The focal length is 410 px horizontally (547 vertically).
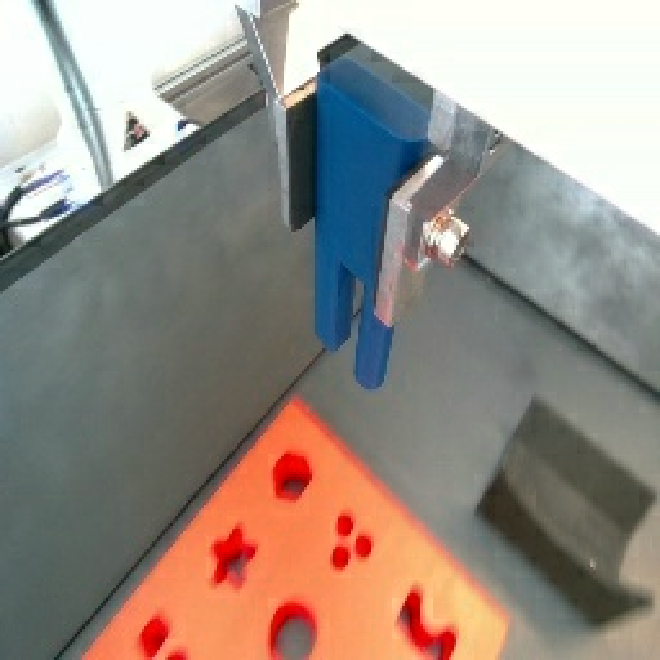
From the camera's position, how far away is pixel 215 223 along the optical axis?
404 millimetres

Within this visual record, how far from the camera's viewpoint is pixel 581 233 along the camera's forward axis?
0.483 m

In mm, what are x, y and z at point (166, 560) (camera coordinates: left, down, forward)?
(127, 139, 325)

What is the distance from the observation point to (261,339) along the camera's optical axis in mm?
433

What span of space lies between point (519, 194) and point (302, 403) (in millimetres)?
342

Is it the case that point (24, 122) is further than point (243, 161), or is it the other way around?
point (24, 122)

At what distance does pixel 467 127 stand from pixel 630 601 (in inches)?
13.48

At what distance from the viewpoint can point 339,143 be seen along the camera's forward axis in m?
0.128

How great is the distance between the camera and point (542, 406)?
409 millimetres

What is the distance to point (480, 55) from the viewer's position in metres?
0.076

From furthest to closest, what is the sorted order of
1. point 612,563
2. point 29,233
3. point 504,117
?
point 29,233 → point 612,563 → point 504,117

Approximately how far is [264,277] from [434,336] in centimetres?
21.4

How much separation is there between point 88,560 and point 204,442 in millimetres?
121

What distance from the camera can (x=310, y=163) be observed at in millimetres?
141

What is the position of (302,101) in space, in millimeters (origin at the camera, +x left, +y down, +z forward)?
(6, -54, 126)

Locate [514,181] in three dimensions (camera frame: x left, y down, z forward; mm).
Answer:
(-248, -146, 519)

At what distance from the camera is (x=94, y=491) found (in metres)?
0.346

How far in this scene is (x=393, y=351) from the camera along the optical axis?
0.484 metres

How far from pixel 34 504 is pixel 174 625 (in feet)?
0.447

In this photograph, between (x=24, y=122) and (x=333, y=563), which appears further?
(x=24, y=122)

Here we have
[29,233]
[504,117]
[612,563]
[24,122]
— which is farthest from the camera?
[24,122]

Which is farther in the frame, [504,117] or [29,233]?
[29,233]

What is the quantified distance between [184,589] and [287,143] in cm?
28.7
